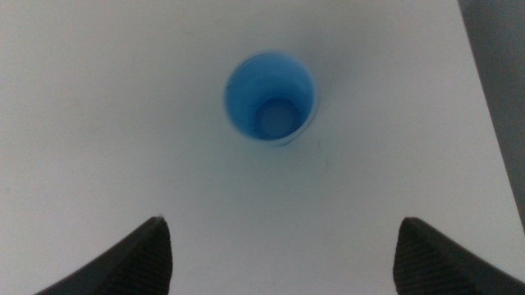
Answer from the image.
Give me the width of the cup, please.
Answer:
6.8 cm wide.
